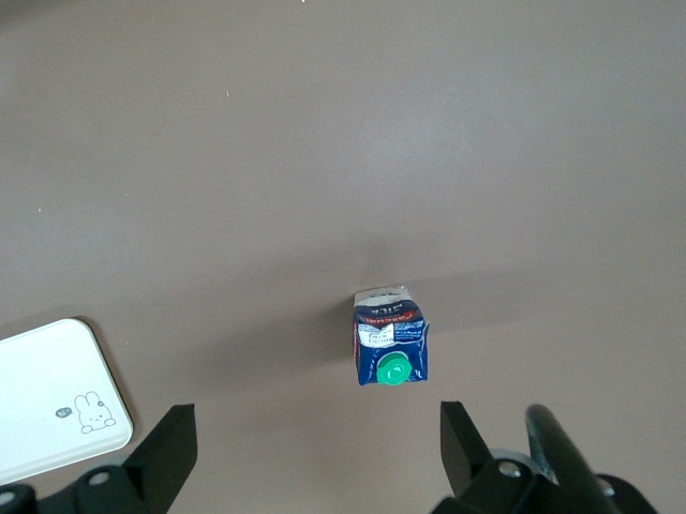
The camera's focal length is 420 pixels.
I need to know: is the milk located at (388, 347) over 900mm from the camera?
A: No
B: Yes
A: No
How far does the camera sit from point (452, 374)?
A: 311mm
B: 611mm
B: 611mm
depth of point (172, 359)
A: 627mm
B: 376mm
A: 627mm
What's the distance from my viewpoint to point (594, 299)?
A: 583mm
B: 315mm
A: 583mm
distance from camera to point (38, 420)?
A: 390mm
B: 141mm
C: 648mm
D: 234mm
C: 648mm
What depth does the camera see point (95, 39) at?
A: 821mm
B: 557mm
B: 557mm
